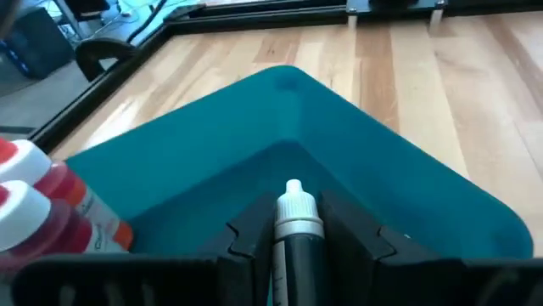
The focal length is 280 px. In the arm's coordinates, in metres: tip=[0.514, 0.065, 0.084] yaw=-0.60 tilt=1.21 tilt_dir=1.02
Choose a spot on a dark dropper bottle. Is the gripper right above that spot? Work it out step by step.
Dark dropper bottle: at (294, 234)
Where the gripper would land: (298, 203)
Gap right in the picture ≈ -0.002 m
Gap up in the picture ≈ -0.022 m
Picture right, in the arm's axes = (cos(yaw), sin(yaw)) = (cos(-0.60), sin(-0.60)) = (0.825, -0.565)
Picture up, in the arm's axes = (-sin(yaw), cos(yaw)) = (0.565, 0.825)
Move = gap right × picture right + gap up × picture up = -0.002 × (0.825, -0.565) + (-0.022) × (0.565, 0.825) = (-0.014, -0.017) m
New position = tip + move = (0.514, 0.065) + (-0.014, -0.017) = (0.500, 0.048) m
Distance to move = √((-0.014)² + (-0.017)²) = 0.022 m
Lined up (within 0.02 m)? 0.022 ≥ 0.02, so no
